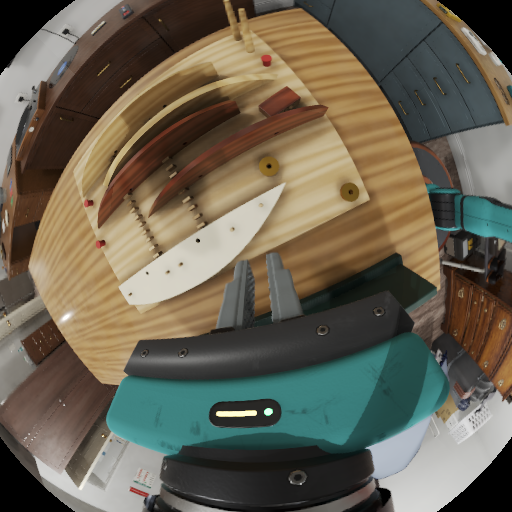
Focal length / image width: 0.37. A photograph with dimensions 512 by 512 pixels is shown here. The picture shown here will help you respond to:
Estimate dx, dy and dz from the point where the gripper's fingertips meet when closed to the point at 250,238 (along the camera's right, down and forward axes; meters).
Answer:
(-0.010, -0.031, 0.082)

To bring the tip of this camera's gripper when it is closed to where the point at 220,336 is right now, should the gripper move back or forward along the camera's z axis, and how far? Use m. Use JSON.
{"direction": "back", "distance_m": 0.088}

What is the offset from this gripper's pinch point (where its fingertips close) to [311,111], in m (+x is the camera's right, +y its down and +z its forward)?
(0.059, -0.172, 0.010)

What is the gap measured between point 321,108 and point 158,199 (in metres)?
0.229

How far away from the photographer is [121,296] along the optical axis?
0.317 metres

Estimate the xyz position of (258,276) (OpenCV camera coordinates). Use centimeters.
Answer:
(0.4, 3.0, 27.2)

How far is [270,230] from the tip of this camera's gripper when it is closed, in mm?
101

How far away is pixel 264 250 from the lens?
25.2 cm

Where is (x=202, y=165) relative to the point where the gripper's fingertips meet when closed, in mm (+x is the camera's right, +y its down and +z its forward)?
(-63, -110, 36)

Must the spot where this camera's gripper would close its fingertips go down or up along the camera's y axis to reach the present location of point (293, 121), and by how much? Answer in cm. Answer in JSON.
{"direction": "up", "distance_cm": 16.5}

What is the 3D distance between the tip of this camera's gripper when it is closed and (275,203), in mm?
112

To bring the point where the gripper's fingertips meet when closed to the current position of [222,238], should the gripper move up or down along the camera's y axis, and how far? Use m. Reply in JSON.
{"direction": "up", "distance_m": 0.031}

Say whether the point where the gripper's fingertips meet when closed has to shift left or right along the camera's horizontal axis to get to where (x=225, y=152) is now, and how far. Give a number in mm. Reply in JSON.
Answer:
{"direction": "left", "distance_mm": 37}

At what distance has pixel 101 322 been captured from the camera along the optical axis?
0.358m

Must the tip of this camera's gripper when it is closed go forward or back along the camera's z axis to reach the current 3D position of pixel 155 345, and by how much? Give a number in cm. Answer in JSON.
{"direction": "back", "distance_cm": 8.6}

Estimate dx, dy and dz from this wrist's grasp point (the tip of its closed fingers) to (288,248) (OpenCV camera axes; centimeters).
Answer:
(4.1, -1.9, 10.4)

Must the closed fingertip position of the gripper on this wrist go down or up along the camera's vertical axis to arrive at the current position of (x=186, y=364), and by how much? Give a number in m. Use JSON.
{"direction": "down", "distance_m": 0.029}

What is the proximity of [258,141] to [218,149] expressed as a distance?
0.197ft

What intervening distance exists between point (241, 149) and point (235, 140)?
0.037 meters

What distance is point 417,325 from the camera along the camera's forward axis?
1232 millimetres
